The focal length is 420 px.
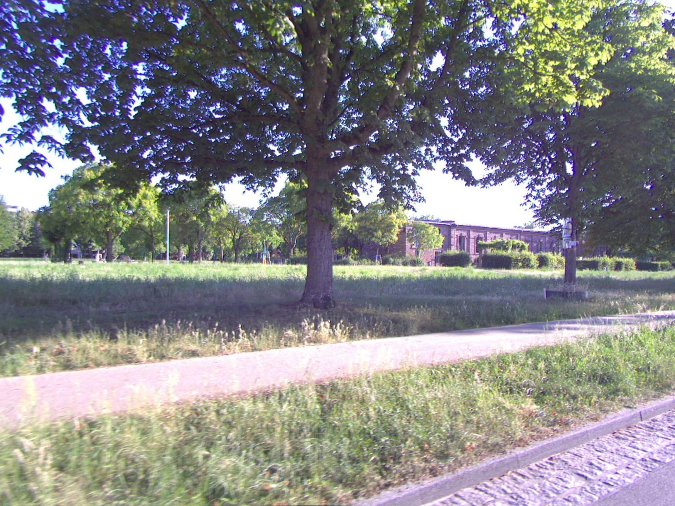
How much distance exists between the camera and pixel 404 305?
28.5 feet

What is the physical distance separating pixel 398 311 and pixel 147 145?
290 inches

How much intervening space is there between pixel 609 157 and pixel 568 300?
6.72m

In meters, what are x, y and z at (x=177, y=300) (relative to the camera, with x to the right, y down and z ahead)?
(-3.09, 0.89, 7.86)

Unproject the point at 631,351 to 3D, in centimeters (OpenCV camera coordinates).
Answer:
(416, 134, 612)

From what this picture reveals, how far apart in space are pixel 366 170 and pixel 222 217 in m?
37.7

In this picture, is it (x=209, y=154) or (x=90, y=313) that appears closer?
(x=90, y=313)

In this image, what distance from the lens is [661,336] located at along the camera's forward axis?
6.63 metres

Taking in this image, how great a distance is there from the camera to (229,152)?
883cm

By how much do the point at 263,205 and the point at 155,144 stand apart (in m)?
36.8

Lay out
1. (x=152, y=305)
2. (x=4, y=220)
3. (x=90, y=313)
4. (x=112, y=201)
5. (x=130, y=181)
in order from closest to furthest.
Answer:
(x=90, y=313), (x=152, y=305), (x=130, y=181), (x=112, y=201), (x=4, y=220)

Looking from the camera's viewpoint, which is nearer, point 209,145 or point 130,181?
point 209,145

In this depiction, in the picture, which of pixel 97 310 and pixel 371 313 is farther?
pixel 371 313

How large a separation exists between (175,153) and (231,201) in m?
39.6

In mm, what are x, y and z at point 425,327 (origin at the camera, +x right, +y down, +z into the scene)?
(1533, 1254, 7338)

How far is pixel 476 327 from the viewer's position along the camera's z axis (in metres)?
7.81

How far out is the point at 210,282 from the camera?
12.6m

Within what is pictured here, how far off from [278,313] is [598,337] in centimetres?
514

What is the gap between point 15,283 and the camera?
940cm

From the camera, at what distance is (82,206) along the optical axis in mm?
30190

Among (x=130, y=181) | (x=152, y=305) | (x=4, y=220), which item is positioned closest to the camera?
(x=152, y=305)

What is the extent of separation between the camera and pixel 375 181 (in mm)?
8861

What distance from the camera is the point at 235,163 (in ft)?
32.1
